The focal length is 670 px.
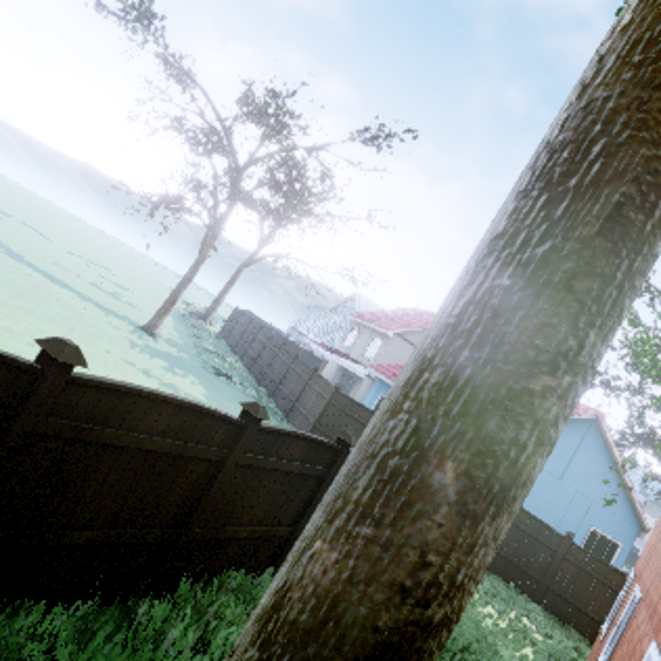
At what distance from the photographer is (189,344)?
35.1 m

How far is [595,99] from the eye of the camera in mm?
2218

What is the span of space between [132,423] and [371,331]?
40.7 meters

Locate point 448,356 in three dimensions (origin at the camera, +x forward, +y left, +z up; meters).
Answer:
(2.29, -0.42, -0.08)

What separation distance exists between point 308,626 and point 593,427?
2742 cm

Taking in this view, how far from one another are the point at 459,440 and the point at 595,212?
88cm

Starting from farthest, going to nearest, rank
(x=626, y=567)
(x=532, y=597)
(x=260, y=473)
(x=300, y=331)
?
1. (x=300, y=331)
2. (x=626, y=567)
3. (x=532, y=597)
4. (x=260, y=473)

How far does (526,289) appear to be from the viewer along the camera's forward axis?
2196mm

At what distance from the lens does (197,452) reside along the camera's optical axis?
7592 mm

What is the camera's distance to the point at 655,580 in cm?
880

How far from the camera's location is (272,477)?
30.9ft

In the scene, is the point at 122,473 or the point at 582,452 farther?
the point at 582,452

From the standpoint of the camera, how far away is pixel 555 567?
817 inches

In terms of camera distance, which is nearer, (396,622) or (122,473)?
(396,622)

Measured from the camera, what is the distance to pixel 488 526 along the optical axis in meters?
2.24

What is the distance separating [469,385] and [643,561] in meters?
13.1

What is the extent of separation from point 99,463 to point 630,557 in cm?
5858

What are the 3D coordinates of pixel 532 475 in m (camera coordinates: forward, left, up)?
(2.34, -0.72, -0.50)

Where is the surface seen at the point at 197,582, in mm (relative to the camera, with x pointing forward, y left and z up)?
(9146, 1650, -3202)

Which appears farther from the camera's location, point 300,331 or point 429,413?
point 300,331

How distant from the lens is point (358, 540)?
7.56ft

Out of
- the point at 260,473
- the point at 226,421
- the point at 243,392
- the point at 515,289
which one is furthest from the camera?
the point at 243,392

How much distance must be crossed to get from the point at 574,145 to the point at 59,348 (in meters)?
4.33
